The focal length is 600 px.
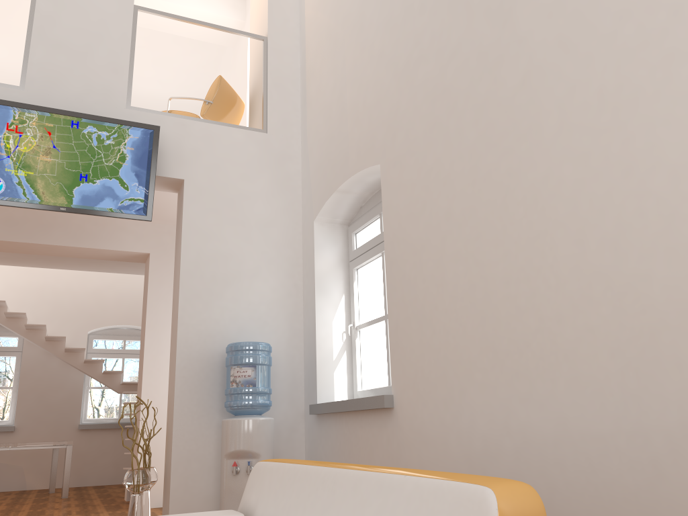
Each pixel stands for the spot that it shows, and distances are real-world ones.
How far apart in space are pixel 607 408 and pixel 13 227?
6.76 meters

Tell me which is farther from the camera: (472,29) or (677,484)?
(472,29)

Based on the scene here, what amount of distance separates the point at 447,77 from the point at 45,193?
3265mm

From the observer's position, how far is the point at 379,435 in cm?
395

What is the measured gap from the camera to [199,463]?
4765mm

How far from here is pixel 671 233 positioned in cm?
212

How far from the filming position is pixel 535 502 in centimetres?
150

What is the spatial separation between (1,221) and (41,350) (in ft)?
13.4

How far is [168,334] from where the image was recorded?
7.31 metres

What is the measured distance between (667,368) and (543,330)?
0.62m

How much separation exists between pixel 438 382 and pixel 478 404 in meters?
0.38

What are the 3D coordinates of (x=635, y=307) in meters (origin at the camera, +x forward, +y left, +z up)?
(2.22, -1.09, -0.18)

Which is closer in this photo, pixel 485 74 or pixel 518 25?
pixel 518 25

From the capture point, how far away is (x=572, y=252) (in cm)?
254

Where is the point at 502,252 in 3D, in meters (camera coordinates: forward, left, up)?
(2.96, -0.79, 0.03)

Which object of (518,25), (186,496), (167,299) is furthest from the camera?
(167,299)

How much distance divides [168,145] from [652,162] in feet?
13.9

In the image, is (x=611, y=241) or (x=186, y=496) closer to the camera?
(x=611, y=241)

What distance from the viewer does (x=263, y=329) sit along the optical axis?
5.28m

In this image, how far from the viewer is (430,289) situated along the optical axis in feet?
11.6

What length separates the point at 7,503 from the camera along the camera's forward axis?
7710 mm

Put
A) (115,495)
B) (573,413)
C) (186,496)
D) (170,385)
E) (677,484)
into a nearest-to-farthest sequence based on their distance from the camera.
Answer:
1. (677,484)
2. (573,413)
3. (186,496)
4. (170,385)
5. (115,495)

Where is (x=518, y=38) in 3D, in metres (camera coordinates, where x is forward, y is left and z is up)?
(2.99, -0.87, 1.10)
